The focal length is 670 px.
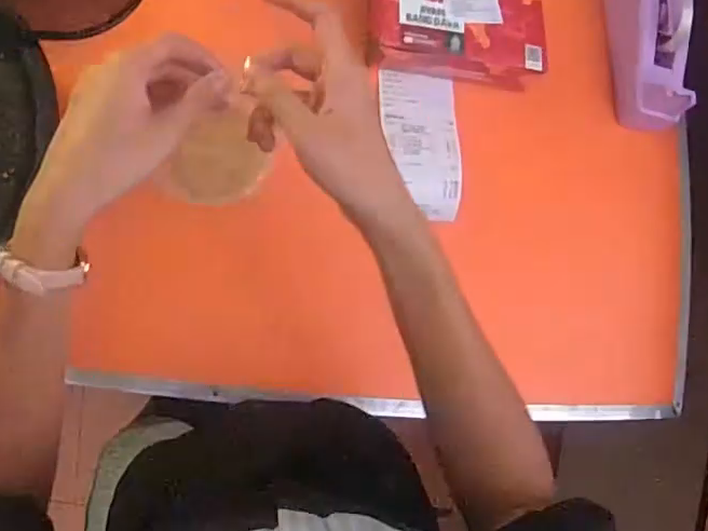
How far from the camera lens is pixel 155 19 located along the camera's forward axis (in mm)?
582

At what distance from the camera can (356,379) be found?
29.05 inches

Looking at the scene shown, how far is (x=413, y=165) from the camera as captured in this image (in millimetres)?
629

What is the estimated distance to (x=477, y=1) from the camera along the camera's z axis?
0.61 meters

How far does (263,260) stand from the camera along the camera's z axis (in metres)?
0.67

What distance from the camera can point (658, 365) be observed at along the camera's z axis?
74.3cm
